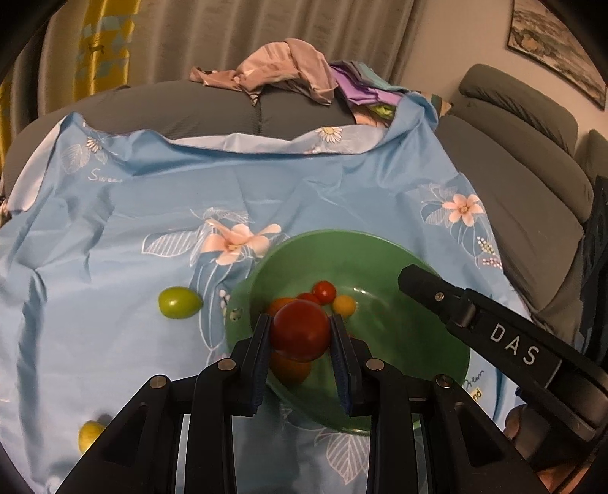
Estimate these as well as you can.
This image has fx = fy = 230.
**With the green fruit @ column 179, row 301 as zero, what's the depth of the blue floral cloth @ column 151, row 212? Use a full sentence.**
The depth of the blue floral cloth @ column 151, row 212 exceeds that of the green fruit @ column 179, row 301 by 11.0 cm.

**With the large red tomato @ column 301, row 328 as zero, what's the depth of the green bowl @ column 399, row 342? Use a full sentence.**
The depth of the green bowl @ column 399, row 342 exceeds that of the large red tomato @ column 301, row 328 by 13.8 cm.

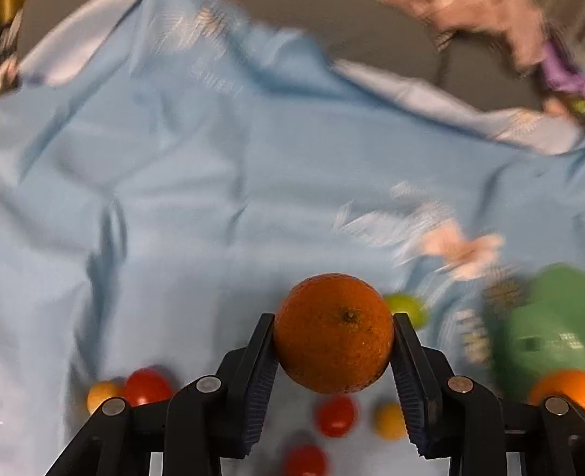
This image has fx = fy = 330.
**With the surface at column 490, row 334 as zero, what's the depth of the surface at column 417, row 136? Use a full sentence.**
The depth of the surface at column 417, row 136 exceeds that of the surface at column 490, row 334 by 26.8 cm.

